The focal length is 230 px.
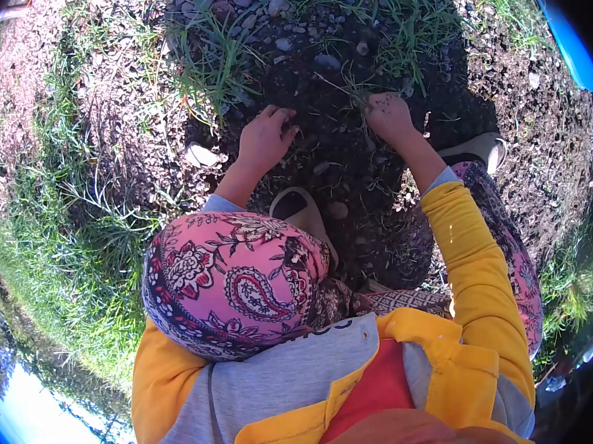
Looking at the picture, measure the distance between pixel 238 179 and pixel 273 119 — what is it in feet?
0.369

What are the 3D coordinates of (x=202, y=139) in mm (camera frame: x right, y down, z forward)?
(-207, -186, 451)

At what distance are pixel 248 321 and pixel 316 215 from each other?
36.8 cm

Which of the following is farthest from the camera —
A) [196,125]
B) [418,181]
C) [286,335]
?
[196,125]

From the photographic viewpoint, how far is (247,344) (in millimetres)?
162

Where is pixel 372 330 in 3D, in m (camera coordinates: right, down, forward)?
(0.065, 0.090, 0.167)

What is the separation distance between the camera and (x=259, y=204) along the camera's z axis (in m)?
0.520

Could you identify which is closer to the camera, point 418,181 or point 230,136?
point 418,181

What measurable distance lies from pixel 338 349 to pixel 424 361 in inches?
3.06

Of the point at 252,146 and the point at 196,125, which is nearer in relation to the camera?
the point at 252,146

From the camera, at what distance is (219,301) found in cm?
13.9

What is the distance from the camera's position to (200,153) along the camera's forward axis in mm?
438

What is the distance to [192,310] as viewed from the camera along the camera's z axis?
129 mm

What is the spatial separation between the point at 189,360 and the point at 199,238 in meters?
0.117

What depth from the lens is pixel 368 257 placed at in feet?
1.944

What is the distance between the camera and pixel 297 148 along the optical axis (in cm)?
44.7

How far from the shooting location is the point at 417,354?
0.480 feet

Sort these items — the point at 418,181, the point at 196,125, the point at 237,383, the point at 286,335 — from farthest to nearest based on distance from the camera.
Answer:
1. the point at 196,125
2. the point at 418,181
3. the point at 286,335
4. the point at 237,383

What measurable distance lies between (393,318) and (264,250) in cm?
13.6

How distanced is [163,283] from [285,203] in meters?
0.368

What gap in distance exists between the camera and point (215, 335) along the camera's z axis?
0.464 ft

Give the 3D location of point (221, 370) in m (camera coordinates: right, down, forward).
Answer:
(-0.063, 0.129, 0.158)
